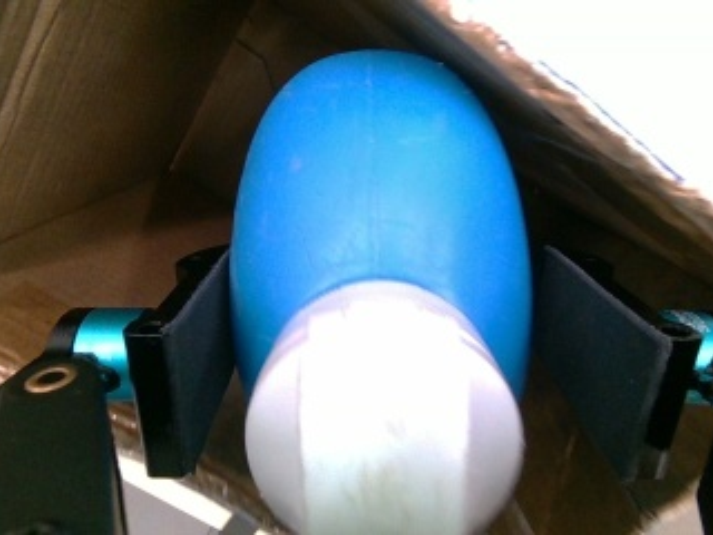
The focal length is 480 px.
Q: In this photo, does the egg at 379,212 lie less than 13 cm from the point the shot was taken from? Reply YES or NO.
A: YES
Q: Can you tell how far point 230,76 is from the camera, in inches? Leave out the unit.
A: 8.5
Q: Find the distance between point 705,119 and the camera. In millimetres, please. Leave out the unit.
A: 227
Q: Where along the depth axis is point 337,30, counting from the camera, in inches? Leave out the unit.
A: 7.1
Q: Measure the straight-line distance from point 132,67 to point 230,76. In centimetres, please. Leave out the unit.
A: 9.2
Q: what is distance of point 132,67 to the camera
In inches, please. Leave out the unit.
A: 5.1
